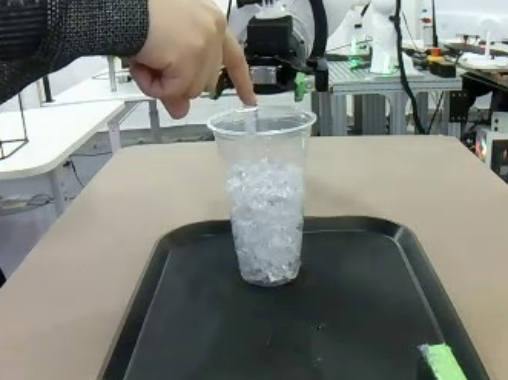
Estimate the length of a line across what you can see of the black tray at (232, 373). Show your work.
Actual span: about 26.5 cm
Edge pixels: (116, 347), (467, 336)
Apparent span = sqrt((467 - 116)^2 + (347 - 336)^2) = 351 px
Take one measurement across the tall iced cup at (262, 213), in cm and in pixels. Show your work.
Actual span: about 16.1 cm
Edge pixels: (262, 106), (262, 285)
Apparent span = 285 - 106 = 179 px
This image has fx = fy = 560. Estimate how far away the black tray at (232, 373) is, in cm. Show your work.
Depth = focal length * actual span / apparent span = 560 * 26.5 / 351 = 42.3 cm
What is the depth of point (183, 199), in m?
0.707
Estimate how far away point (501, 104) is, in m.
2.573
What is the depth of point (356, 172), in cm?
75.5
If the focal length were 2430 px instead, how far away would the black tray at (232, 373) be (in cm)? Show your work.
Depth = focal length * actual span / apparent span = 2430 * 26.5 / 351 = 183.5 cm
